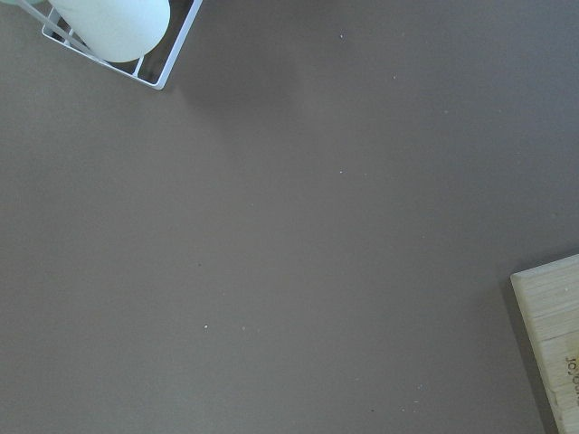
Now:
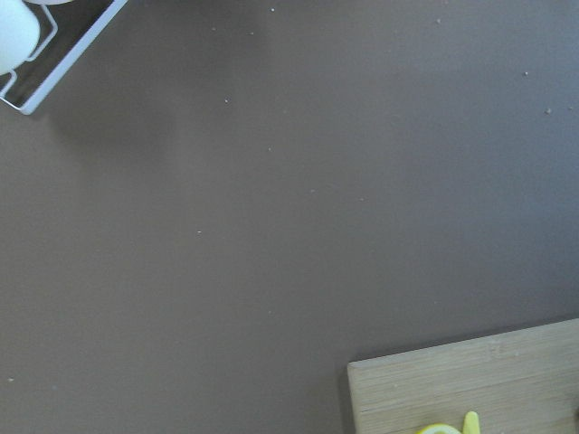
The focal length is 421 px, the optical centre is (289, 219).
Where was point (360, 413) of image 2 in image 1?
[533, 320]
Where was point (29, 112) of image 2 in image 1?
[162, 86]
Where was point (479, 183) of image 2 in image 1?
out of view
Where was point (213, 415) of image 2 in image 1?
[386, 338]
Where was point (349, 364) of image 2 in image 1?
[513, 276]
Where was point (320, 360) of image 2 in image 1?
[481, 275]
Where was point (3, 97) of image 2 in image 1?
[137, 76]
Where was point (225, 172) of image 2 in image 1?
[354, 107]
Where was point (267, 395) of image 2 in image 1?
[434, 315]
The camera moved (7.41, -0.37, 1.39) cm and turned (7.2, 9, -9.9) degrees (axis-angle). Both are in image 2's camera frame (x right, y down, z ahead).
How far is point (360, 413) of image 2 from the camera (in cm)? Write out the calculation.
Match in image 1: (533, 320)
Lens distortion: small
Corrected for the turn = (533, 320) rotated by (-7.2, -9, 9.9) degrees = (436, 403)
Disparity in x = 436 - 360 = 76 px
Pixels from centre = 436 - 289 = 147 px
Depth = (focal length × move right - pixels from centre × move ahead) / disparity = (421 × 7.41 - 147 × 1.39) / 76 = (3119.61 - 204.33) / 76 = 2915.28 / 76 = 38.4 cm
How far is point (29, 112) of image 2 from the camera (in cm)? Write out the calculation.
Match in image 1: (162, 86)
Lens distortion: small
Corrected for the turn = (162, 86) rotated by (-7.2, -9, 9.9) degrees = (113, 110)
Disparity in x = 113 - 29 = 84 px
Pixels from centre = 113 - 289 = -176 px
Depth = (focal length × move right - pixels from centre × move ahead) / disparity = (421 × 7.41 - (-176) × 1.39) / 84 = (3119.61 - (-244.64)) / 84 = 3364.25 / 84 = 40.1 cm
